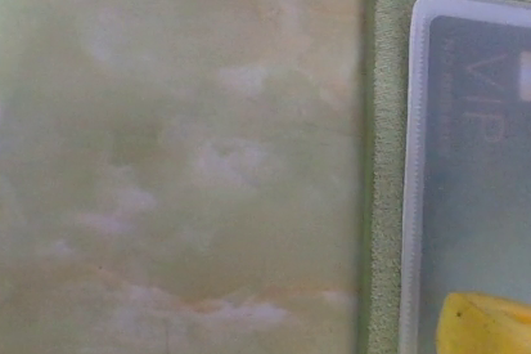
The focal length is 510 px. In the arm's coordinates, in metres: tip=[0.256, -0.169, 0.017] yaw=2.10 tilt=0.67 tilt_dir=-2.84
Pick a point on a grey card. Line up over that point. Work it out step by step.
Grey card: at (505, 195)
Going straight down, the gripper lands at: (197, 281)
Gap right in the picture: about 0.071 m
Gap up in the picture: about 0.018 m
Picture right, in the arm's axes = (cos(yaw), sin(yaw)) = (cos(2.10), sin(2.10)) = (-0.505, 0.863)
Picture up, in the arm's axes = (-sin(yaw), cos(yaw)) = (-0.863, -0.505)
Move = gap right * picture right + gap up * picture up = 0.071 * (-0.505, 0.863) + 0.018 * (-0.863, -0.505) = (-0.051, 0.052) m
New position = tip + move = (0.256, -0.169) + (-0.051, 0.052) = (0.205, -0.117) m
Length of the move = sqrt((-0.051)^2 + 0.052^2) = 0.073 m
Lined up already (within 0.02 m)? 0.073 >= 0.02, so no
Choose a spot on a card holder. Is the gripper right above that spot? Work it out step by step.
Card holder: at (381, 206)
Going straight down, the gripper lands at: (197, 281)
Gap right in the picture: about 0.040 m
Gap up in the picture: about 0.016 m
Picture right, in the arm's axes = (cos(yaw), sin(yaw)) = (cos(2.10), sin(2.10)) = (-0.505, 0.863)
Picture up, in the arm's axes = (-sin(yaw), cos(yaw)) = (-0.863, -0.505)
Move = gap right * picture right + gap up * picture up = 0.040 * (-0.505, 0.863) + 0.016 * (-0.863, -0.505) = (-0.034, 0.026) m
New position = tip + move = (0.256, -0.169) + (-0.034, 0.026) = (0.222, -0.143) m
Length of the move = sqrt((-0.034)^2 + 0.026^2) = 0.043 m
Lined up (within 0.02 m)? 0.043 >= 0.02, so no
